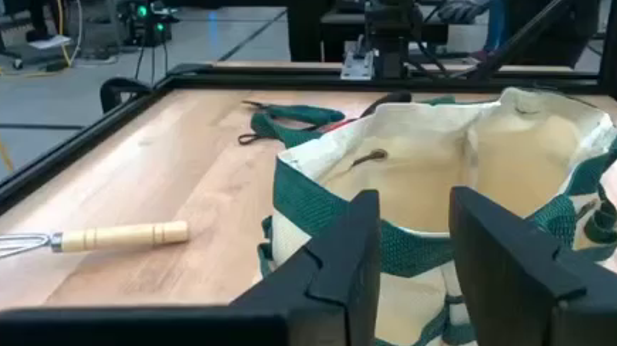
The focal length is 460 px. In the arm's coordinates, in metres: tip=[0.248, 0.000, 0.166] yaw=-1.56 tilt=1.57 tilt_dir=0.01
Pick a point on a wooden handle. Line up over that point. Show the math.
Wooden handle: at (148, 234)
Where the gripper would land: below the picture
Error right in the picture ≈ -0.189 m
Error up in the picture ≈ 0.223 m
Picture right, in the arm's axes = (cos(yaw), sin(yaw)) = (cos(-1.56), sin(-1.56)) = (0.011, -1.000)
Picture up, in the arm's axes = (-sin(yaw), cos(yaw)) = (1.000, 0.011)
Move = error right × picture right + error up × picture up = -0.189 × (0.011, -1.000) + 0.223 × (1.000, 0.011) = (0.221, 0.191) m
New position = tip + move = (0.248, 0.000) + (0.221, 0.191) = (0.469, 0.191) m
Distance to move = √(0.221² + 0.191²) = 0.292 m
Already lined up (within 0.02 m)? 0.292 ≥ 0.02, so no
